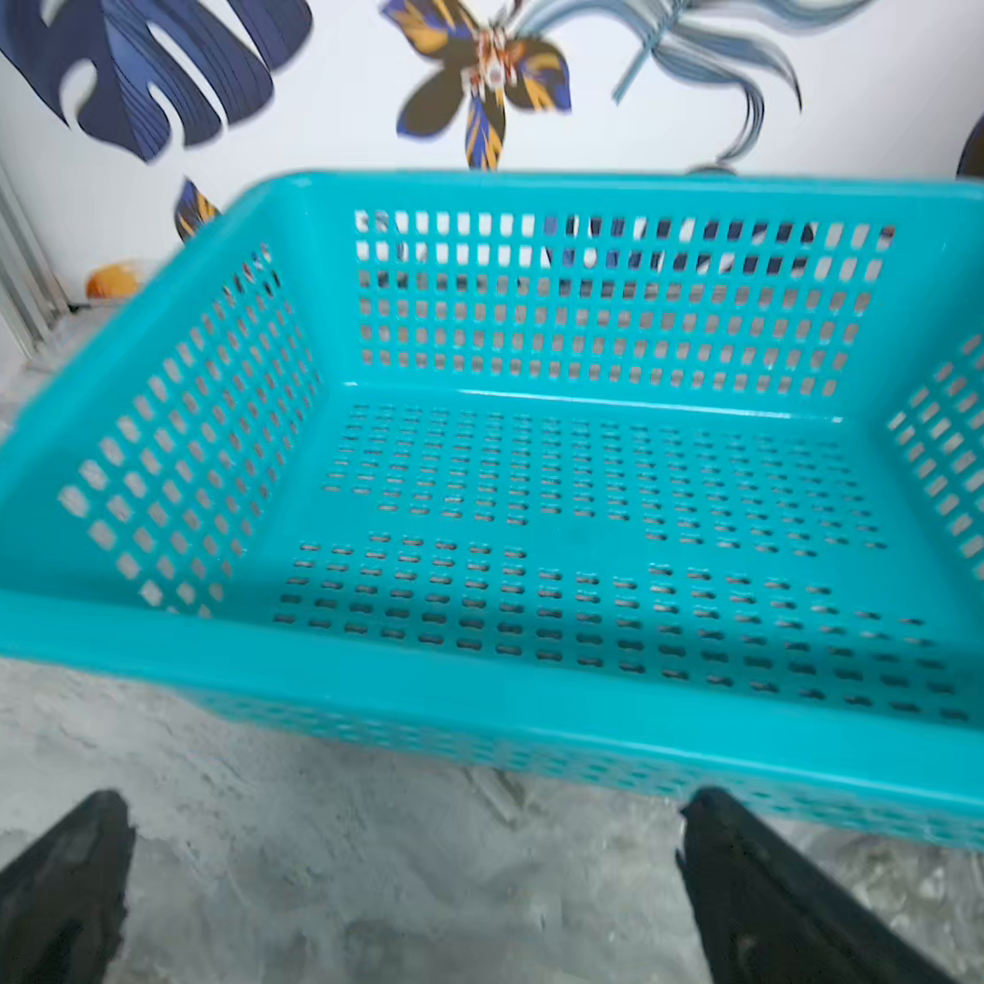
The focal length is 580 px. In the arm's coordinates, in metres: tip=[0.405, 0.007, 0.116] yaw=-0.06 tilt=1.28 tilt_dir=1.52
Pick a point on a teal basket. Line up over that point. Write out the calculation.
Teal basket: pixel (663, 487)
Spot straight below the gripper: (420, 959)
Offset right in the picture ≈ 0.115 m
Offset up in the picture ≈ 0.165 m
Picture right, in the arm's axes = (cos(yaw), sin(yaw)) = (cos(-0.06), sin(-0.06)) = (0.998, -0.060)
Picture up, in the arm's axes = (-sin(yaw), cos(yaw)) = (0.060, 0.998)
Move = offset right · picture right + offset up · picture up = 0.115 · (0.998, -0.060) + 0.165 · (0.060, 0.998) = (0.125, 0.158) m
New position = tip + move = (0.405, 0.007) + (0.125, 0.158) = (0.530, 0.165) m
Distance to move = √(0.125² + 0.158²) = 0.201 m
Already lined up (within 0.02 m)? 0.201 ≥ 0.02, so no
